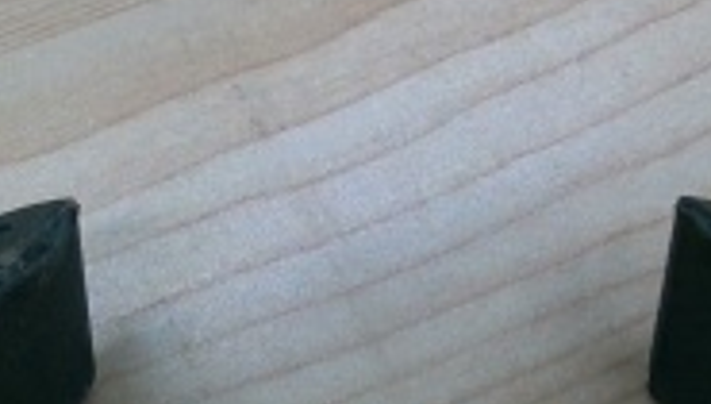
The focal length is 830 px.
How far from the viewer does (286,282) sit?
107 millimetres

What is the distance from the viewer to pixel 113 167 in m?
0.114

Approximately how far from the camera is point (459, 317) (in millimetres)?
106

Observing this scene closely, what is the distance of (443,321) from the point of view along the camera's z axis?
0.106 meters

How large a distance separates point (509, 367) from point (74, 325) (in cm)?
5.2

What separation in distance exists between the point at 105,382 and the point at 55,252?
24 mm

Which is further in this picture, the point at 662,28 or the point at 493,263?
the point at 662,28

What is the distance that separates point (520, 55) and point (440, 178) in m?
0.026

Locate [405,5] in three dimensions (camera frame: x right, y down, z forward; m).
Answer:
(0.008, -0.030, 0.132)

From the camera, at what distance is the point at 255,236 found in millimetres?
110

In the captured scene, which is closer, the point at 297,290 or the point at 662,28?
the point at 297,290

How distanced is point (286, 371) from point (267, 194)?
25 millimetres

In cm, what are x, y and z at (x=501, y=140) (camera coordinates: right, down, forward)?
(2.1, -0.8, 12.0)

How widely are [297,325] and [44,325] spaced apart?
3.5 cm

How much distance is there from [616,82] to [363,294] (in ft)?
0.169

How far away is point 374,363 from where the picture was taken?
4.02 inches

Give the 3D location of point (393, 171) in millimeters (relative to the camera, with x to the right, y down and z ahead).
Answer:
(5, -4, 117)

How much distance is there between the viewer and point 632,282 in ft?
0.361

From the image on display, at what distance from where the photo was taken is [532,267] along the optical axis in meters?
0.110

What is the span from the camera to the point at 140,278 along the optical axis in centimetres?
10.6

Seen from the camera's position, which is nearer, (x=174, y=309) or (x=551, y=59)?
(x=174, y=309)
